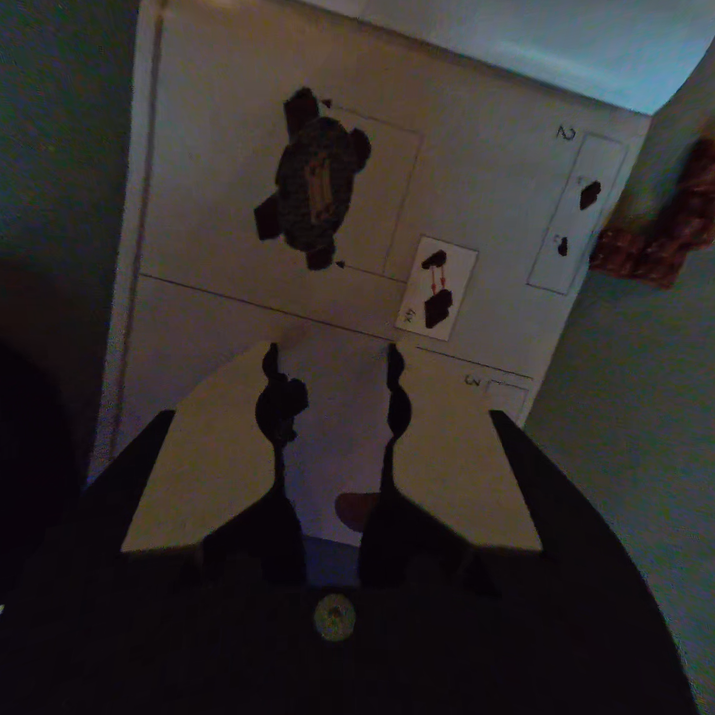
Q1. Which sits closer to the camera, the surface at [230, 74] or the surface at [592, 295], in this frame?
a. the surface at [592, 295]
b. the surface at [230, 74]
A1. b.

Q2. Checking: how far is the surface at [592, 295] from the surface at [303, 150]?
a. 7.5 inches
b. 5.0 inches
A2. b.

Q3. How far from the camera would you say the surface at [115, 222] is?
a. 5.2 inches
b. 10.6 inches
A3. a.

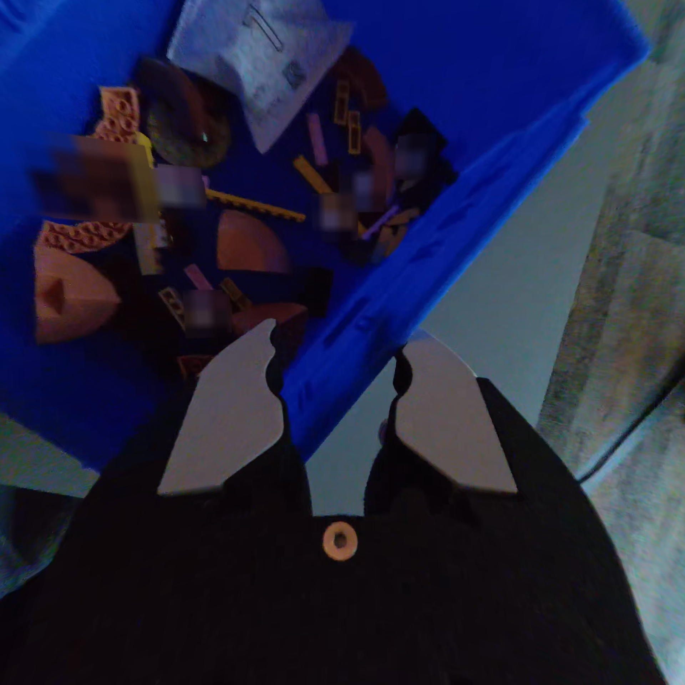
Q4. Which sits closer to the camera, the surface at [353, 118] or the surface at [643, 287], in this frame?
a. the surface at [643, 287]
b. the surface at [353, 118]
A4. b.

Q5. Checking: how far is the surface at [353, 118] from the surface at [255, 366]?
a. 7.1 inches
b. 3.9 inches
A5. a.

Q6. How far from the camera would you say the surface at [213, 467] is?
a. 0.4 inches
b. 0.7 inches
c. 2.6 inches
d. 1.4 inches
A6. c.

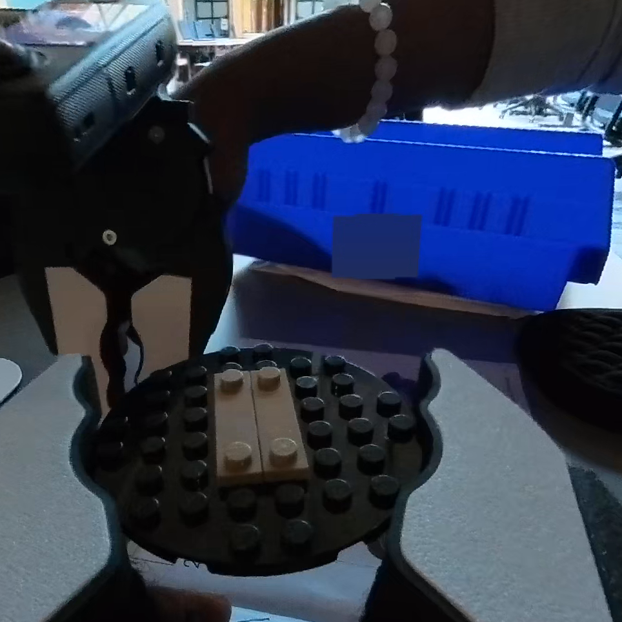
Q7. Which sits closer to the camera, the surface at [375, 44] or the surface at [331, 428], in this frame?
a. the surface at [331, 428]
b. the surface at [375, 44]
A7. a.

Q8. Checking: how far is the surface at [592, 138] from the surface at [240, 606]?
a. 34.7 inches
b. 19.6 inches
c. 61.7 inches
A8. b.

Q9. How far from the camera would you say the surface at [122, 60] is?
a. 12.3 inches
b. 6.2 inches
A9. b.

